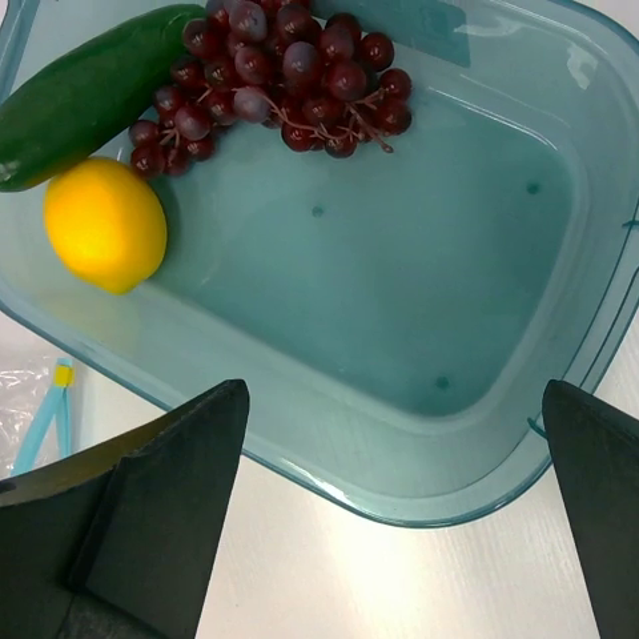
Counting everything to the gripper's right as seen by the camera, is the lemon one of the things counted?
no
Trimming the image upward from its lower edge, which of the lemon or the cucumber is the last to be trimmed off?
the cucumber
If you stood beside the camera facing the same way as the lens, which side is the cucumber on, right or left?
left
